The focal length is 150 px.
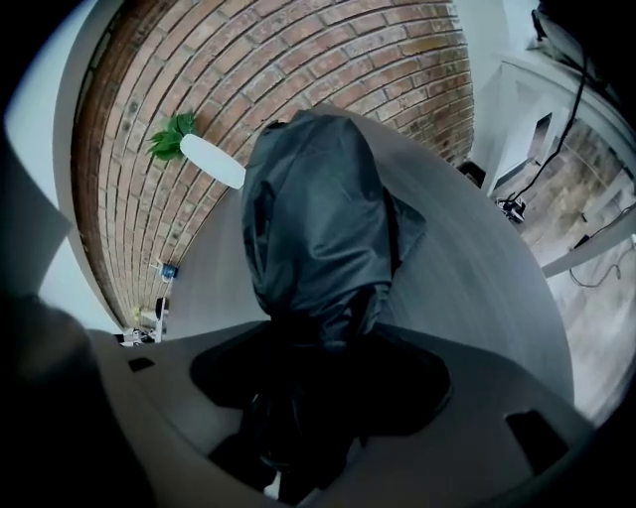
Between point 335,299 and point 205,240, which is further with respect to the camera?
point 205,240

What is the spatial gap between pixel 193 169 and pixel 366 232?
0.623 metres

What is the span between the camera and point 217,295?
262 mm

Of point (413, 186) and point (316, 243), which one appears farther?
point (413, 186)

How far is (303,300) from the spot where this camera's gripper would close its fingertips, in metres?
0.045

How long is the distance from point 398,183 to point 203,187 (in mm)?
632

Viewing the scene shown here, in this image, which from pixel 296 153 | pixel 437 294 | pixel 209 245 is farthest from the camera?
pixel 209 245

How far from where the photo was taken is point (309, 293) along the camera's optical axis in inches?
2.77

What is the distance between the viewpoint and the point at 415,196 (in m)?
0.120

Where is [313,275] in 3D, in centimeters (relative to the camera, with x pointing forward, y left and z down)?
(6.9, 0.2, 1.2)

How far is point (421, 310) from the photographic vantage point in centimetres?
9.1

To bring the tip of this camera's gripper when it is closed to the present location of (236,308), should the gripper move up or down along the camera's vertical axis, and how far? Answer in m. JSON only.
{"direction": "down", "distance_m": 0.040}

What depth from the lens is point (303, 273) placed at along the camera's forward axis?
69mm

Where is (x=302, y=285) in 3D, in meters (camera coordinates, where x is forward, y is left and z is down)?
(0.070, 0.007, 0.017)

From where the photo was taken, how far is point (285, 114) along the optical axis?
0.358 meters

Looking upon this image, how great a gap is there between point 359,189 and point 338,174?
0.014m

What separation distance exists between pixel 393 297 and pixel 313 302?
70mm

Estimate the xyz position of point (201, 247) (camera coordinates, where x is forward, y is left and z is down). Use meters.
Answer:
(0.456, 0.415, -0.005)

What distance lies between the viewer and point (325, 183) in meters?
0.067

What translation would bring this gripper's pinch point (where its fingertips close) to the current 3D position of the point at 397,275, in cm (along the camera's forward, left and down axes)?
(0.2, -7.0, -3.2)

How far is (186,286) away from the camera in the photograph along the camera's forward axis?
0.454 metres

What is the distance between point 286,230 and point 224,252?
12.03 inches

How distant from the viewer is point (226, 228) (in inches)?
13.75

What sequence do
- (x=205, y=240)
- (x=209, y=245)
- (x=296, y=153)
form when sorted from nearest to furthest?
(x=296, y=153)
(x=209, y=245)
(x=205, y=240)

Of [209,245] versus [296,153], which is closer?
[296,153]

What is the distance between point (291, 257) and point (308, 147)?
0.055m

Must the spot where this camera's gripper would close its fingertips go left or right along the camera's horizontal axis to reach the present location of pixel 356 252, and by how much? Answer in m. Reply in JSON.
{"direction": "right", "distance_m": 0.026}
